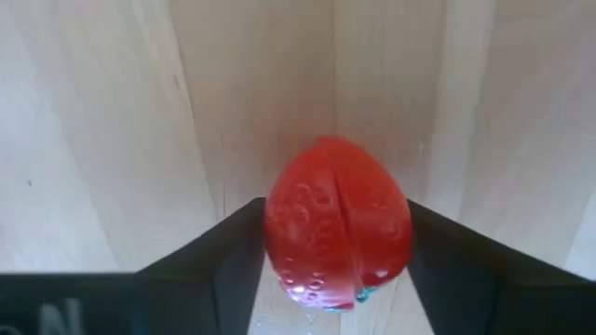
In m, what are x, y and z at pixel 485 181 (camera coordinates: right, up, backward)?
(0.065, -0.005, -0.104)

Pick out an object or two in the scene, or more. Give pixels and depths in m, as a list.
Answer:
- red strawberry [335,223]: 0.073 m
- berry [275,234]: 0.079 m

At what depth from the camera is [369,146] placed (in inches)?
3.93

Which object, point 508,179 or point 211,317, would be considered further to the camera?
point 508,179

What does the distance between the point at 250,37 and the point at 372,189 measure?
0.054 metres

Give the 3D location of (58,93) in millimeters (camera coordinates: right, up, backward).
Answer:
(-75, 23, -94)

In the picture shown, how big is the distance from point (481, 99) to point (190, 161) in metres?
0.095

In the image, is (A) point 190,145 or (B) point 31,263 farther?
(B) point 31,263

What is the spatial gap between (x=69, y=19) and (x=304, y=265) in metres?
0.094

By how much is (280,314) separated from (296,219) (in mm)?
77

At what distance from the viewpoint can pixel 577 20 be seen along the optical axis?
8.3 cm

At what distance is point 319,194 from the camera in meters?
0.075

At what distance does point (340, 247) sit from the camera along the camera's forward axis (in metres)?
0.073

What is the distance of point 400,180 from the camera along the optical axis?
0.343 feet

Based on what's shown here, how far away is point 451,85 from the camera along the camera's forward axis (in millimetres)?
91

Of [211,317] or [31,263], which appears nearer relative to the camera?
[211,317]

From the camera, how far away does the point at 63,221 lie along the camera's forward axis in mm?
115

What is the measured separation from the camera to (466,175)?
0.103m
